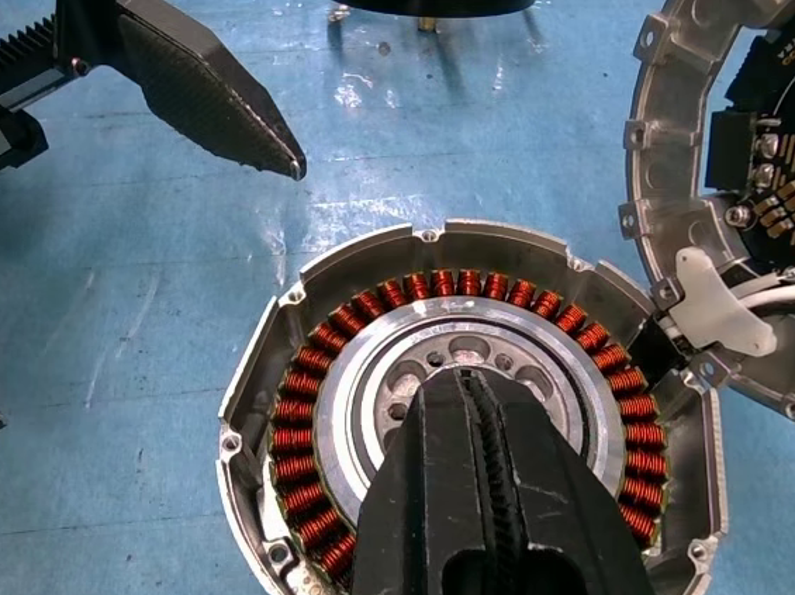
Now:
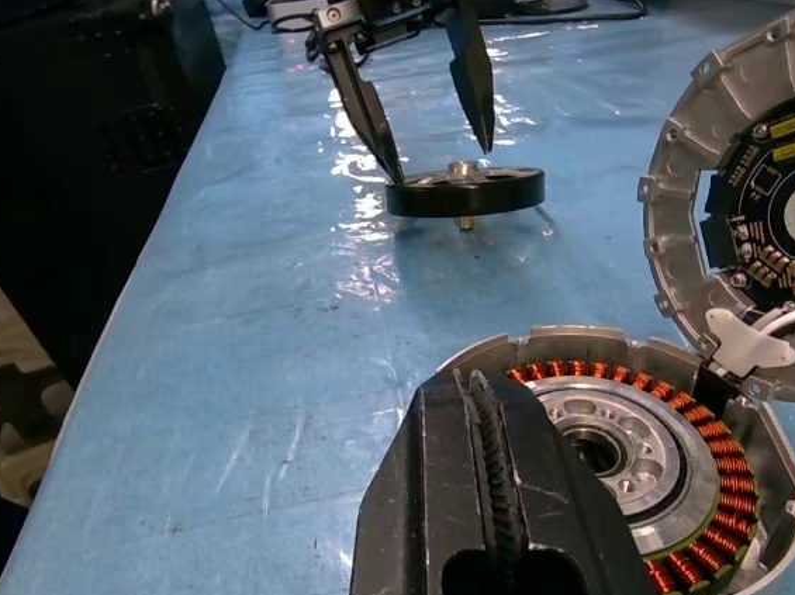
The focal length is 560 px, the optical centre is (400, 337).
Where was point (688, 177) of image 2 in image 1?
[718, 35]
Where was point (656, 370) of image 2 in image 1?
[597, 301]
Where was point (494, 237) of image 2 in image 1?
[460, 47]
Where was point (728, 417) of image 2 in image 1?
[663, 390]
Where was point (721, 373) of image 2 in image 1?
[672, 334]
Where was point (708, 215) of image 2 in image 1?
[728, 104]
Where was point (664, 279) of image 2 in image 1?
[640, 185]
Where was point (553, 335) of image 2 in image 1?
[476, 234]
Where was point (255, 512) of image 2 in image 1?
[75, 403]
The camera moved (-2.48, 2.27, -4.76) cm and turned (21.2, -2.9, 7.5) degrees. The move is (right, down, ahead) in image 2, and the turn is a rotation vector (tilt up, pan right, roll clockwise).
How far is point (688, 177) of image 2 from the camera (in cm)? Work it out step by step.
Match in image 1: (718, 35)
Lens distortion: small
With the camera's turn undone = (718, 35) rotated by (-21.2, 2.9, -7.5) degrees = (688, 227)
Shift in y = 227 - 177 = 50 px
Pixels from centre = 227 - 337 = -110 px
Depth = (focal length · move down - pixels from centre · move ahead) / shift = (560 · 2.27 - (-110) · (-4.76)) / 50 = (1271.2 - 523.6) / 50 = 747.6 / 50 = 15.0 cm
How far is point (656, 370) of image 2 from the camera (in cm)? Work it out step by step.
Match in image 1: (597, 301)
Lens distortion: small
With the camera's turn undone = (597, 301) rotated by (-21.2, 2.9, -7.5) degrees = (645, 485)
Shift in y = 485 - 370 = 115 px
Pixels from centre = 485 - 337 = 148 px
Depth = (focal length · move down - pixels from centre · move ahead) / shift = (560 · 2.27 - 148 · (-4.76)) / 115 = (1271.2 - (-704.48)) / 115 = 1975.68 / 115 = 17.2 cm
